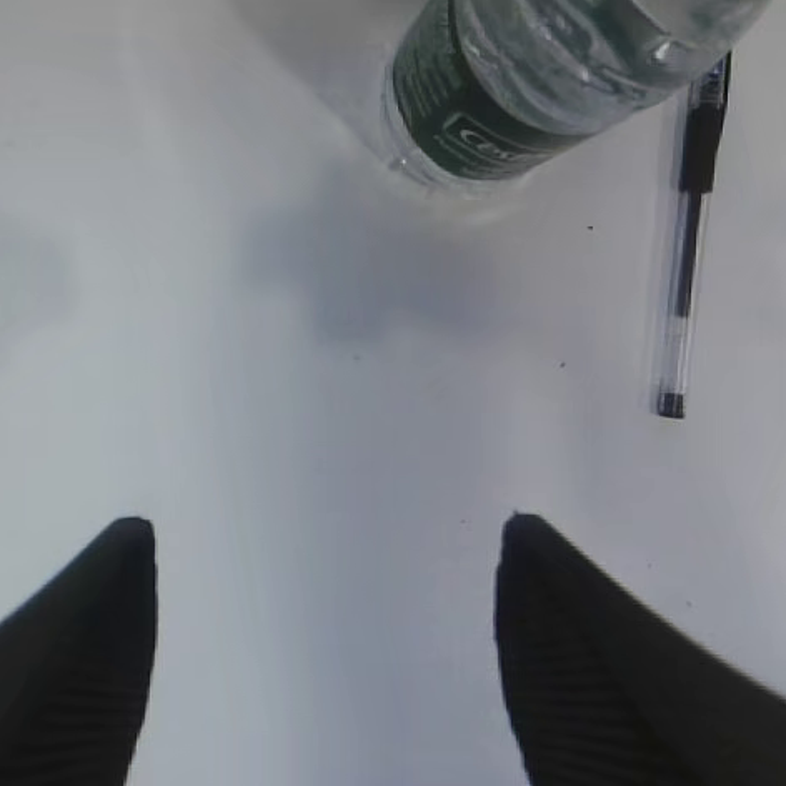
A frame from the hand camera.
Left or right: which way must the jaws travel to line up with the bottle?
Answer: right
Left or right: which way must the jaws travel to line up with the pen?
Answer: right
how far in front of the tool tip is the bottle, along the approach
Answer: 10.4 cm
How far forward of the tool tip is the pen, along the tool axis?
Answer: 21.7 cm
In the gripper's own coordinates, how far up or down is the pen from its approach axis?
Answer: up by 4.8 cm
